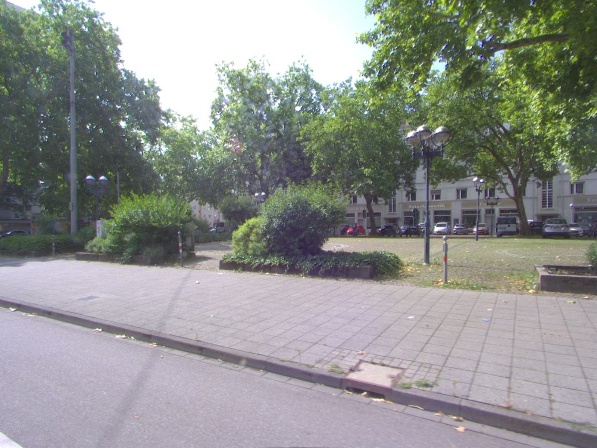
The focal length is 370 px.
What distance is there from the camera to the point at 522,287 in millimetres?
7273

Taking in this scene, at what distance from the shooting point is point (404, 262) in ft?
34.9

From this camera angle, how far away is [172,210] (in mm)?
14778

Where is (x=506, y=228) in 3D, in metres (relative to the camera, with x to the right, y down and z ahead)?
(21.53, 0.46, 37.93)

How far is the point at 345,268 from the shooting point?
29.4 feet

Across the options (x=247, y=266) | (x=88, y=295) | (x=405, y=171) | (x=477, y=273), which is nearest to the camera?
(x=88, y=295)

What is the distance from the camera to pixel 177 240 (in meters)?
13.9

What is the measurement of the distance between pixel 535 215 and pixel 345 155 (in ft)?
109

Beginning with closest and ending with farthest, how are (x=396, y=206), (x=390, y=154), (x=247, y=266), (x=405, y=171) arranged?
(x=247, y=266) → (x=390, y=154) → (x=405, y=171) → (x=396, y=206)

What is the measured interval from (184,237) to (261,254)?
5.29 m

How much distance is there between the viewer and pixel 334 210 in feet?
31.8

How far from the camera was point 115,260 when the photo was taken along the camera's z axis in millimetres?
13862

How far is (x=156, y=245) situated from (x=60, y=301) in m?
6.60

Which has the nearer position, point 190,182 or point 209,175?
point 209,175

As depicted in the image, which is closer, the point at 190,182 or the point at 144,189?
the point at 144,189

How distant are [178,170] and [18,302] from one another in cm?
5572

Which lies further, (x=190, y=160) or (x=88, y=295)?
(x=190, y=160)

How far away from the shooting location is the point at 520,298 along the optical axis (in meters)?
6.49

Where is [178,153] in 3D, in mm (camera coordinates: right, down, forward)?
(-18013, -10107, 54972)

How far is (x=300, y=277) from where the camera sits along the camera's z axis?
363 inches

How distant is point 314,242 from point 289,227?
2.99 ft

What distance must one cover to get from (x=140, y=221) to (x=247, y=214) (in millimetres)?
19480

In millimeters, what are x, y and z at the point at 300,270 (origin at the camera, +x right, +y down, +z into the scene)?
(48, 1173, 9642)
